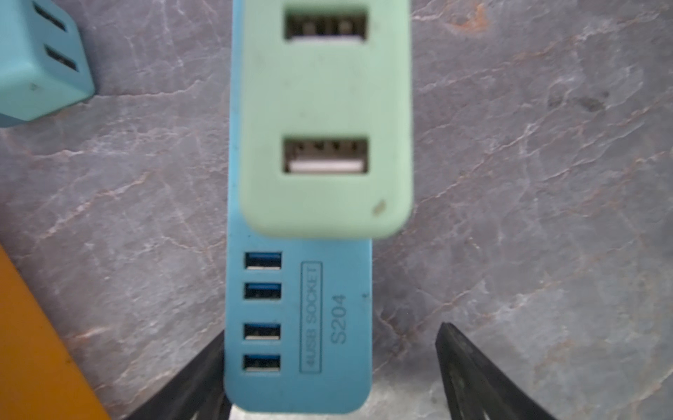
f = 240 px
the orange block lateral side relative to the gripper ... left
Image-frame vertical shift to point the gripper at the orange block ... down
